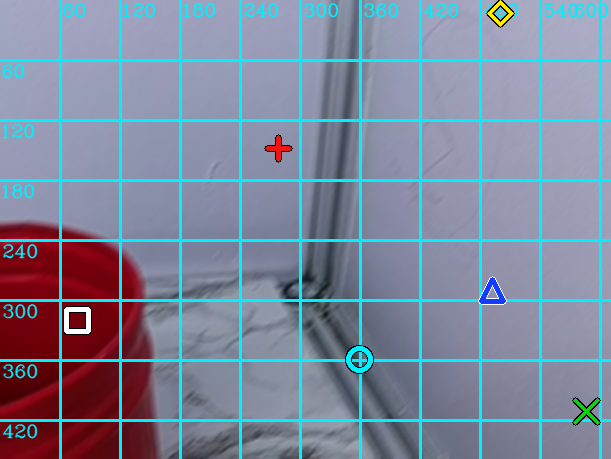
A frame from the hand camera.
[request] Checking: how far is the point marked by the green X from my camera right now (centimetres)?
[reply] The distance between the lens and the point marked by the green X is 22.6 cm.
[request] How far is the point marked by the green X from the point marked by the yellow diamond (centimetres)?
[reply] The real-world distance between the point marked by the green X and the point marked by the yellow diamond is approximately 22.1 cm.
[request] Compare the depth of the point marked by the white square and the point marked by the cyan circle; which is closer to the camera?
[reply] Between the point marked by the cyan circle and the point marked by the white square, the nearer to the camera turns out to be the point marked by the white square.
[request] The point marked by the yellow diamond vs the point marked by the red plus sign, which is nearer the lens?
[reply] Of the point marked by the red plus sign and the point marked by the yellow diamond, the one nearer the lens is the point marked by the yellow diamond.
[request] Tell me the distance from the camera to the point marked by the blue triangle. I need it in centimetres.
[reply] In camera coordinates, the point marked by the blue triangle has a depth of 30.4 cm.
